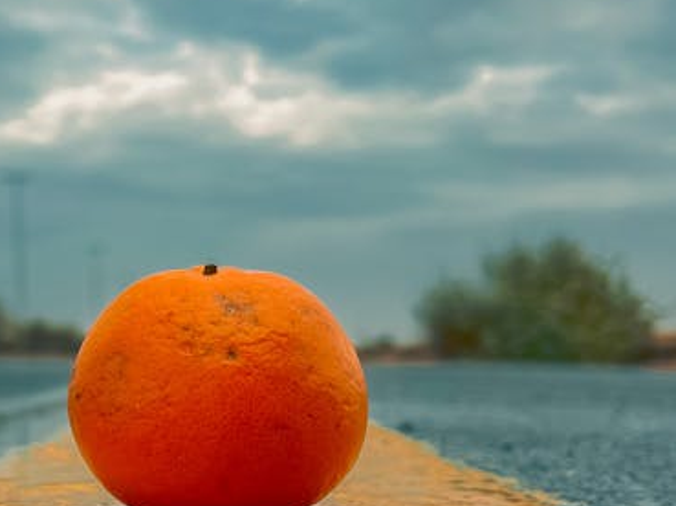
Depth estimate for the orange, please. Use millimeters. No need to be exact. Just the number.
=> 393
